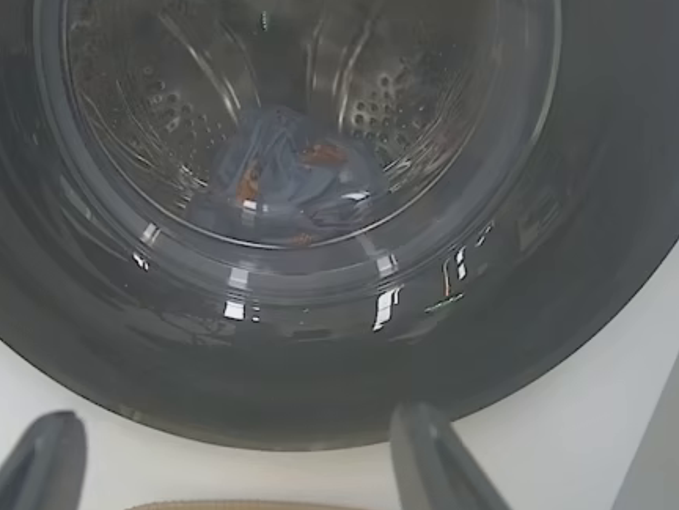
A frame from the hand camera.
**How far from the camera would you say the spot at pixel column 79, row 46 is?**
0.445 m

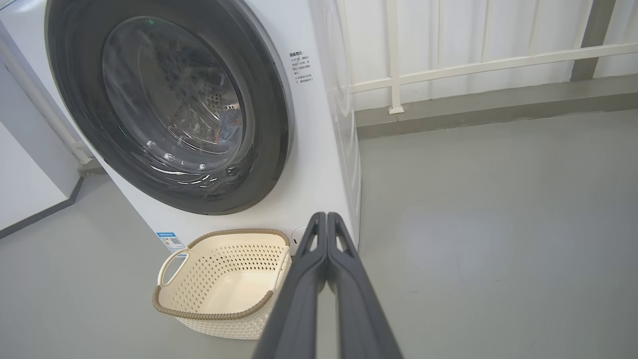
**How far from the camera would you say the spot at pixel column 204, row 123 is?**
0.580 m

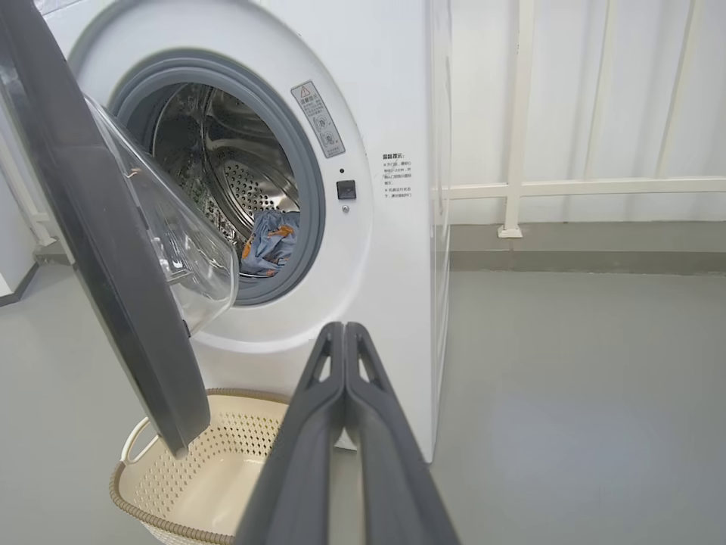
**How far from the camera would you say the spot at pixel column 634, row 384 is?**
0.721 m

